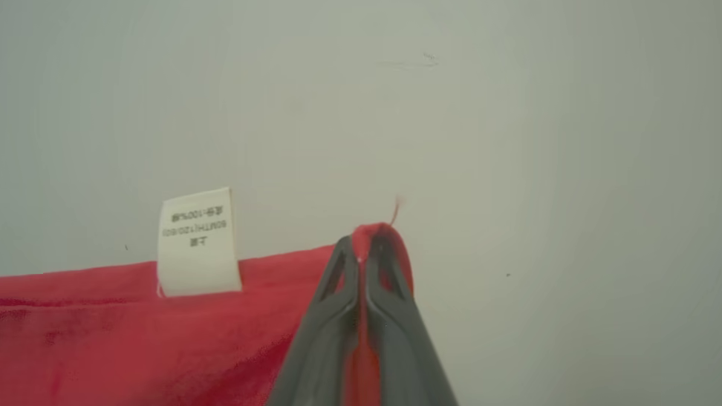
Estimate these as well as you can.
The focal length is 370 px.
is the spot at pixel (712, 248) nearer to camera compared to the spot at pixel (30, 29)
[A] Yes
[B] No
A

how far away is the spot at pixel (167, 139) from the camera in this shot
[A] 21.7 inches
[B] 12.3 inches
A

please estimate depth for the spot at pixel (118, 82)
[A] 36.0 inches
[B] 97.7 inches
[C] 59.4 inches
[D] 21.9 inches
D

Tell me the distance from the viewpoint to the spot at pixel (368, 70).
[A] 19.9 inches
[B] 43.7 inches
A

Is the spot at pixel (648, 199) nearer to the camera than the spot at pixel (213, 53), or the other way round?
[A] the spot at pixel (648, 199)
[B] the spot at pixel (213, 53)
A

